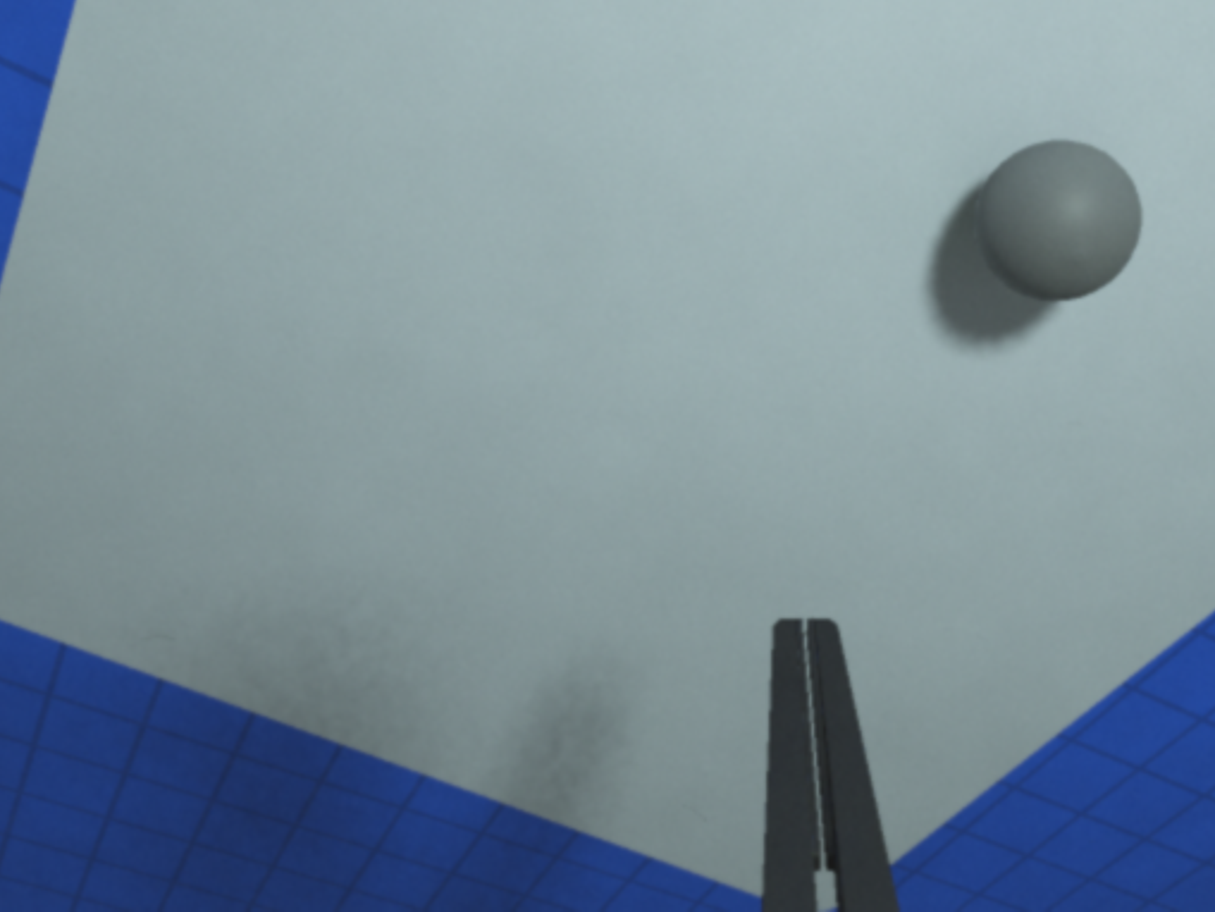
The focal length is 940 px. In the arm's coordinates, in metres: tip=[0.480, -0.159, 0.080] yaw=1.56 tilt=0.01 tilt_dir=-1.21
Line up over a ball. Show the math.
Ball: at (1058, 220)
Where the gripper would land: (780, 252)
Offset right in the image ≈ 0.067 m
Offset up in the image ≈ 0.028 m
Image right, in the arm's axes = (cos(yaw), sin(yaw)) = (cos(1.56), sin(1.56)) = (0.011, 1.000)
Image up, in the arm's axes = (-sin(yaw), cos(yaw)) = (-1.000, 0.011)
Move = offset right · image right + offset up · image up = 0.067 · (0.011, 1.000) + 0.028 · (-1.000, 0.011) = (-0.027, 0.067) m
New position = tip + move = (0.480, -0.159) + (-0.027, 0.067) = (0.453, -0.092) m
Distance to move = √((-0.027)² + 0.067²) = 0.072 m
Lined up to begin with (within 0.02 m)? 0.072 ≥ 0.02, so no
